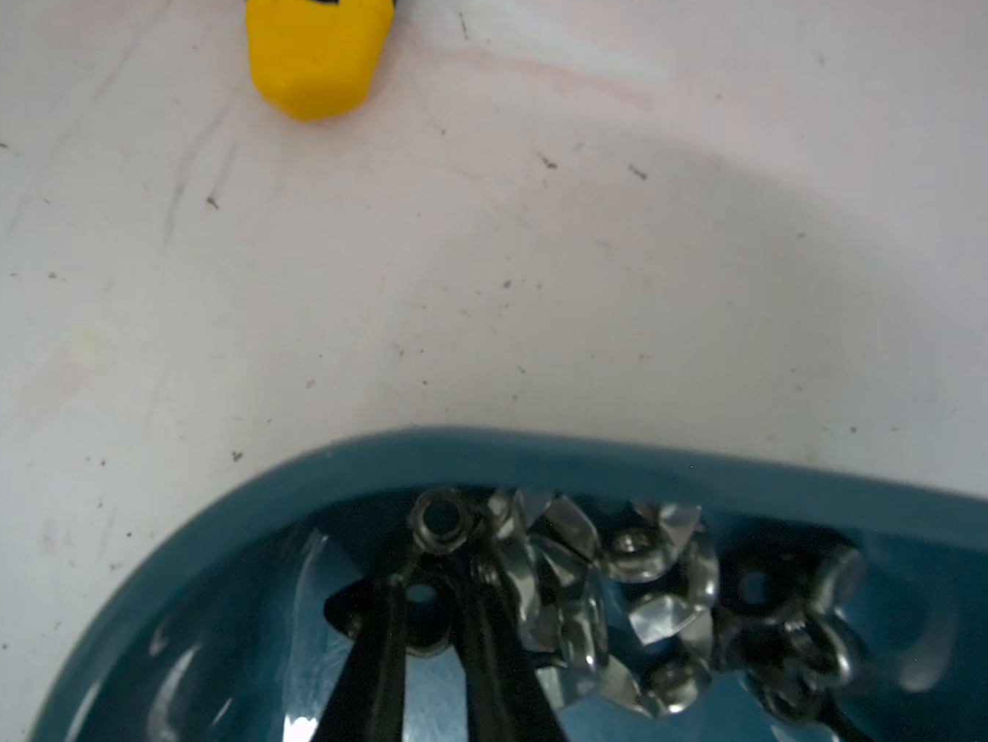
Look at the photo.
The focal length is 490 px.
**I'm the arm. In my wrist camera, how far is the yellow knife above or below where I'm pointing?**
97 mm up

**distance gripper fingertips→the dark wing nut?**
13 mm

**How far ahead of the fingertips is the yellow knife, measured along the gripper's pointing direction?**
58 mm

**Which way to the yellow knife from the tool tip, left or right?**
left

